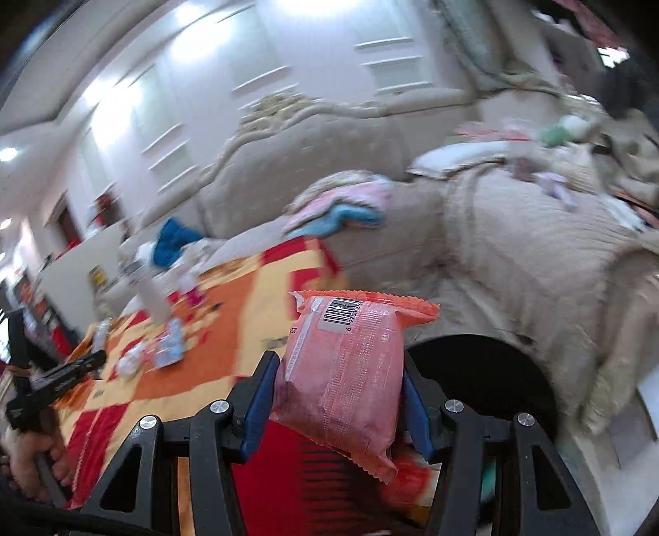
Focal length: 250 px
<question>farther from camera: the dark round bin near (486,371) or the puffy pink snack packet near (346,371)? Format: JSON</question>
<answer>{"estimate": "dark round bin"}</answer>
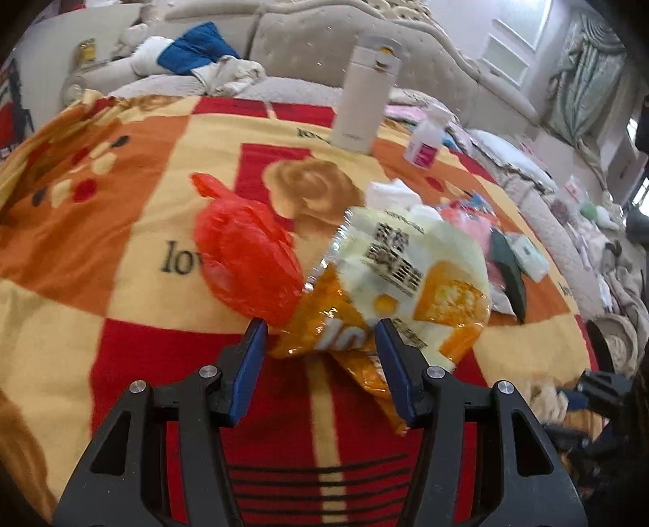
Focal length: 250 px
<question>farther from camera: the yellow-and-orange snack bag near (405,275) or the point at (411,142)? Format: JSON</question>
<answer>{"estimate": "point at (411,142)"}</answer>
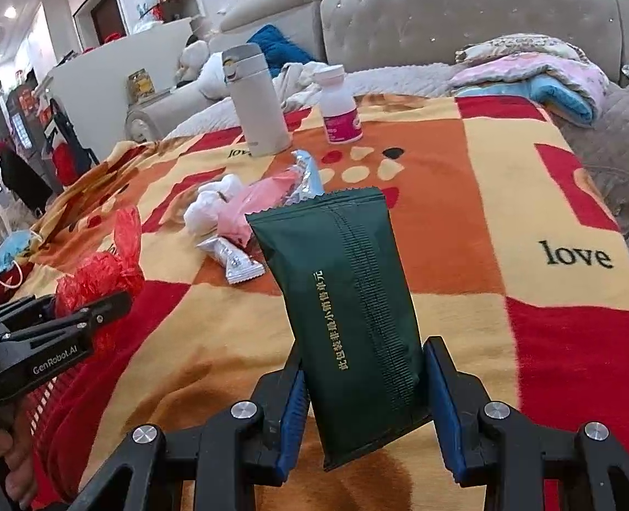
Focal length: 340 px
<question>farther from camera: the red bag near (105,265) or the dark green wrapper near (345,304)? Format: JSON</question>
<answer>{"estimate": "red bag"}</answer>
